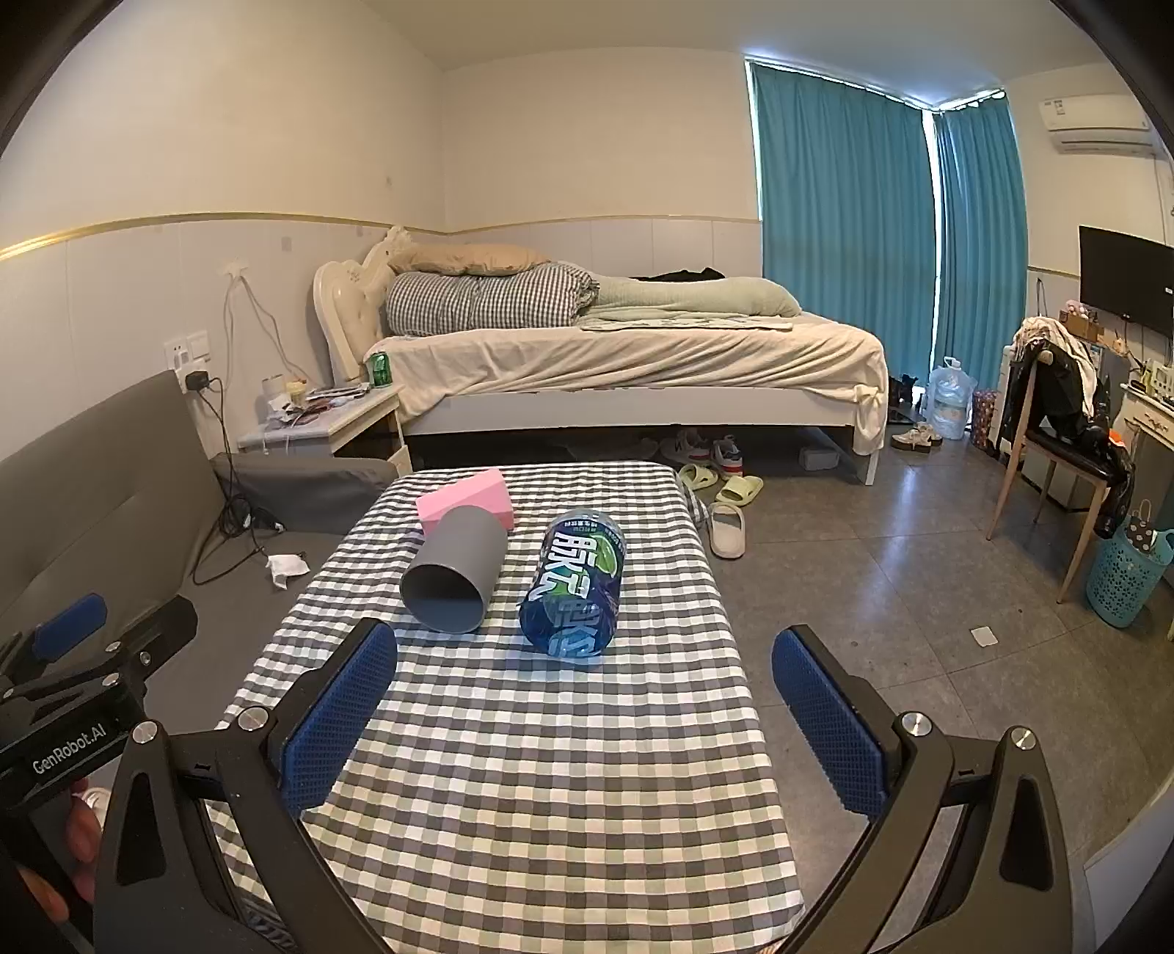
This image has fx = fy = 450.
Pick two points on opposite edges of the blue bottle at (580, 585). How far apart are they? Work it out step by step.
Real size ≈ 6.3 cm
Edge pixels: (533, 579), (620, 590)
Size in pixels = sqrt((620 - 533)^2 + (590 - 579)^2) = 88 px
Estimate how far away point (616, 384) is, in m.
1.499
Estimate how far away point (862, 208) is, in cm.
232.0
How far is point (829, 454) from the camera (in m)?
1.730
